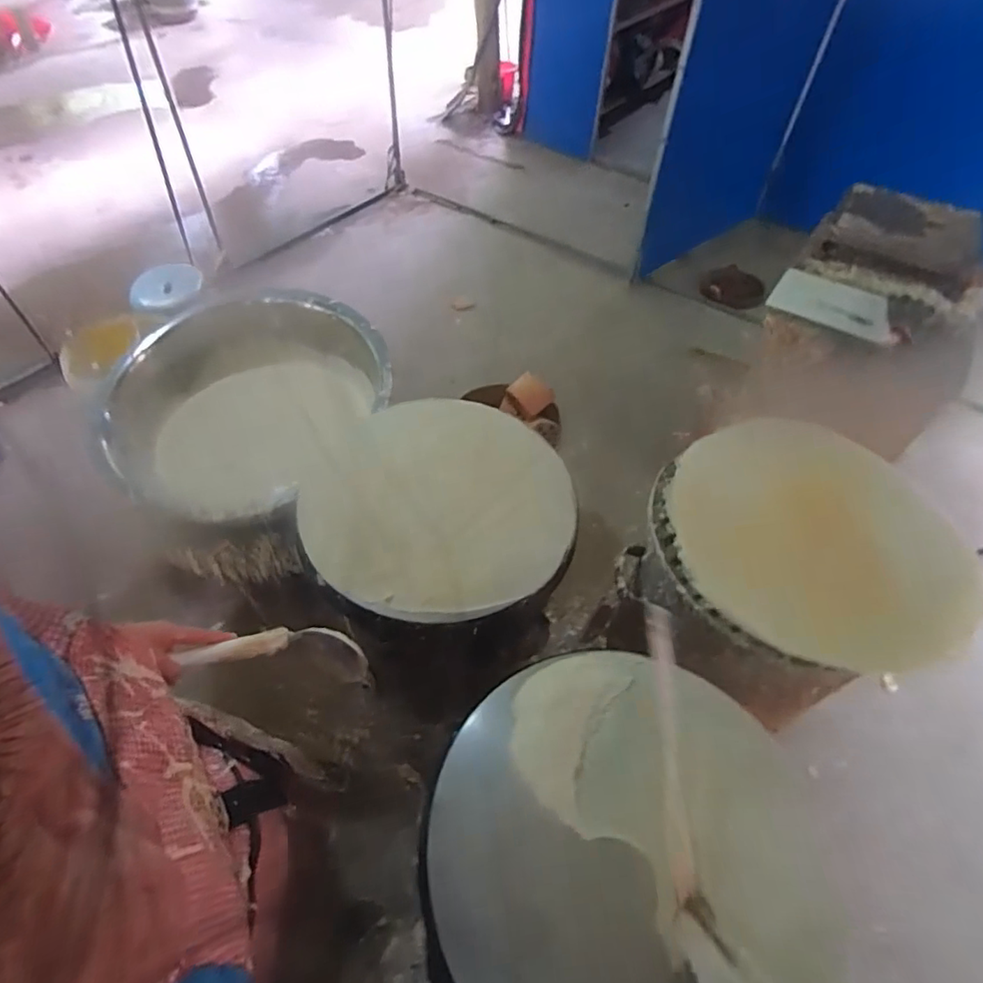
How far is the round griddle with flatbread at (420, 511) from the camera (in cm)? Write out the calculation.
Edges: (296, 511), (577, 511)
Real size ≈ 39.6 cm
Size in the image = 577 − 296 = 281 px
Focal length ≈ 560 px
Distance from the camera = focal length × real size / size in the image = 560 × 39.6 / 281 = 78.9 cm
